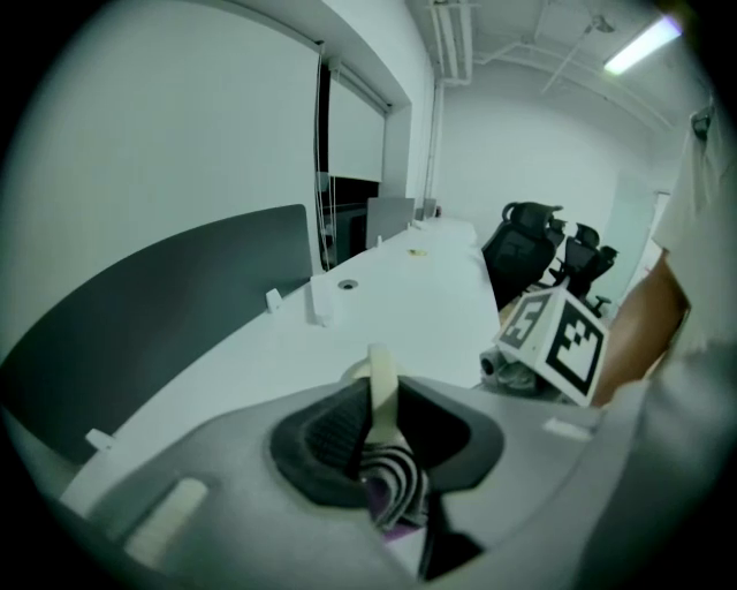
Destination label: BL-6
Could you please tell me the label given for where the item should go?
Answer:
The label given for the destination is BL-6.
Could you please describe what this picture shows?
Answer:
A fisheye view from a gripper shows a long white desk with dark dividers along a wall with window blinds, black office chairs to the right, and a person's arm beside a white cube with black-and-white markers.
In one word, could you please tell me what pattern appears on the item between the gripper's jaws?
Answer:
Stripes
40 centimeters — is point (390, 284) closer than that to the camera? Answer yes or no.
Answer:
no
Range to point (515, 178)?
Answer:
174.8 centimeters
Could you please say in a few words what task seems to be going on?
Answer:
Using a gripper at a desk; exact task unclear
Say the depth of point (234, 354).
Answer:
30.5 centimeters
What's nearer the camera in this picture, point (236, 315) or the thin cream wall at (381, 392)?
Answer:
the thin cream wall at (381, 392)
